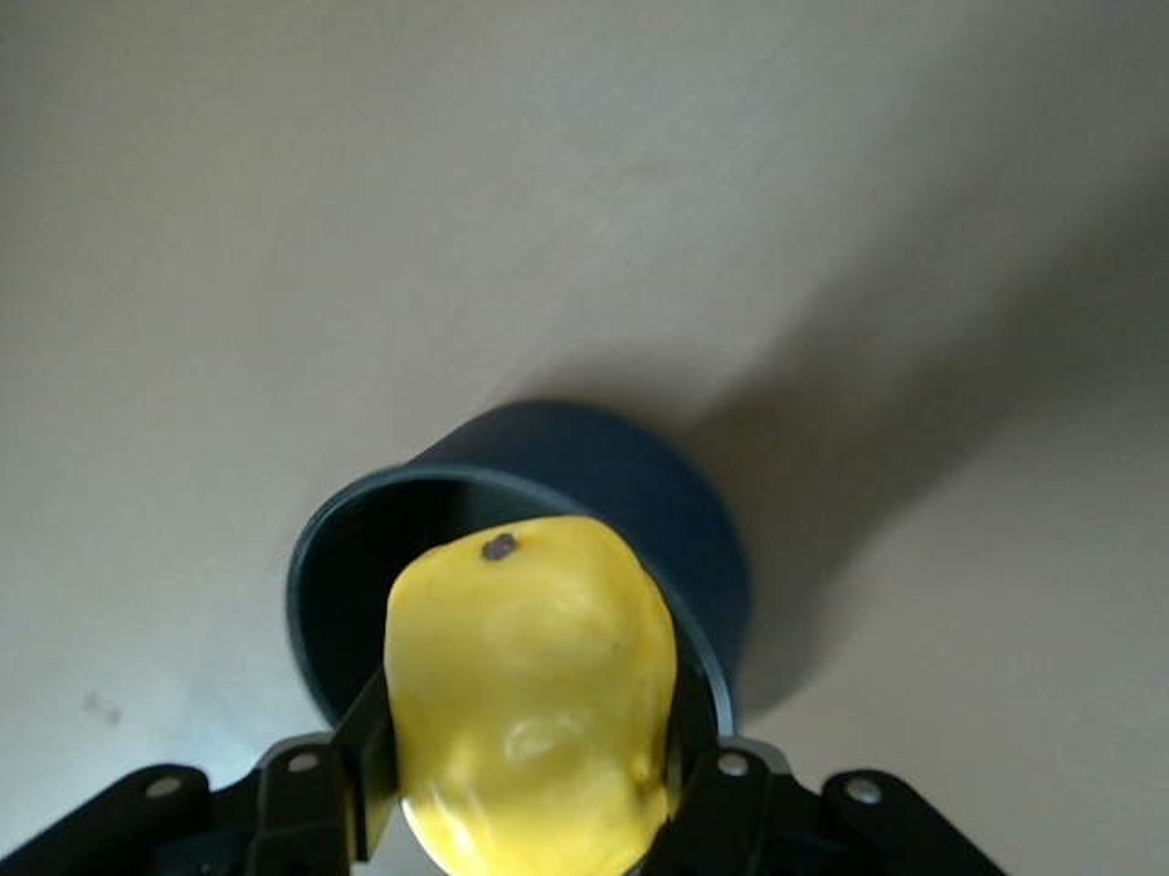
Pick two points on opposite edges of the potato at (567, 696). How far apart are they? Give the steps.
True span ~ 5.4 cm
Opposite edges: (388, 698), (673, 695)
Span in pixels = sqrt((673 - 388)**2 + (698 - 695)**2) = 285 px
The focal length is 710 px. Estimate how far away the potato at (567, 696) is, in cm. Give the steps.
Depth = focal length * true span / span in pixels = 710 * 5.4 / 285 = 13.5 cm
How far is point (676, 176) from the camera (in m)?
0.247
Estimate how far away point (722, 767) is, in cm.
11.3
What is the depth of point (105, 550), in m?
0.457
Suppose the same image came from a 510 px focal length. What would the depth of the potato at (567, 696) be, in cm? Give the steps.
Depth = focal length * true span / span in pixels = 510 * 5.4 / 285 = 9.7 cm
